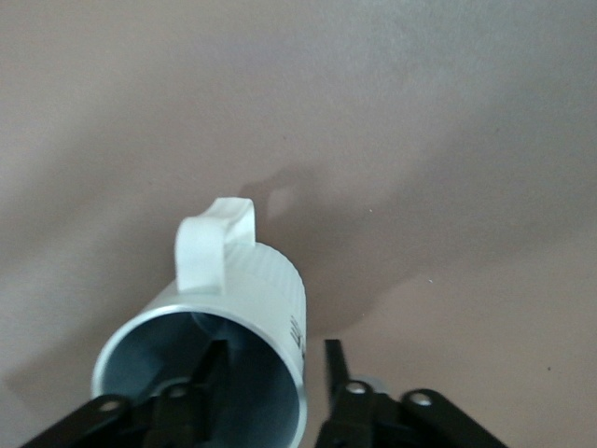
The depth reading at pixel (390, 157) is 8.3 inches.
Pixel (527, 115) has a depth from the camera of 7.9 inches.
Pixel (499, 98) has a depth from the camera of 7.9 inches.
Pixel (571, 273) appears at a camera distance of 8.8 inches.
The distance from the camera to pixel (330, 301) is 9.2 inches.
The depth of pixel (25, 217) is 8.8 inches.
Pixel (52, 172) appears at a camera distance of 8.5 inches.
